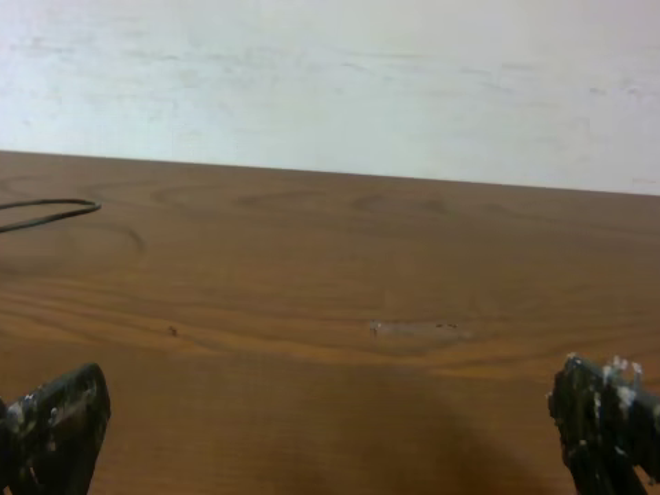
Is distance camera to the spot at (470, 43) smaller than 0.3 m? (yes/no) no
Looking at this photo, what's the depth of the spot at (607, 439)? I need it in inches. 3.2 in.
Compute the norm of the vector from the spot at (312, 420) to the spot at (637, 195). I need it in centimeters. My estimate is 54.6 cm.
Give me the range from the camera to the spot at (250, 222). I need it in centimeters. 48.6 cm from the camera.
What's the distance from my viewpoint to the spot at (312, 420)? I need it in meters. Maybe 0.282 m.
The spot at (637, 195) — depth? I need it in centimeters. The camera is 58.9 cm from the spot at (637, 195).
